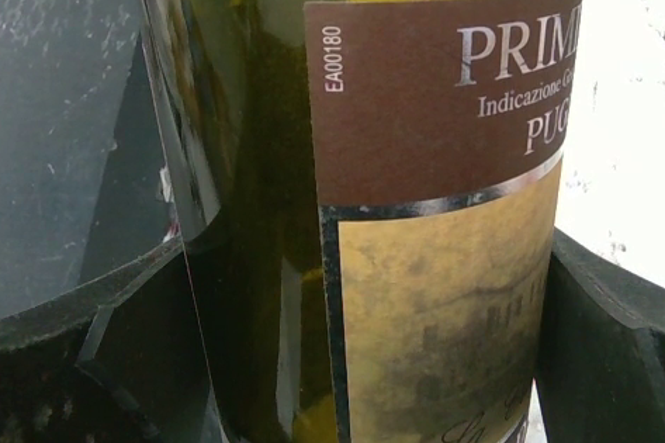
width of the brown PRIMITIVO label seen at <440, 97> in scene - 2.5 cm.
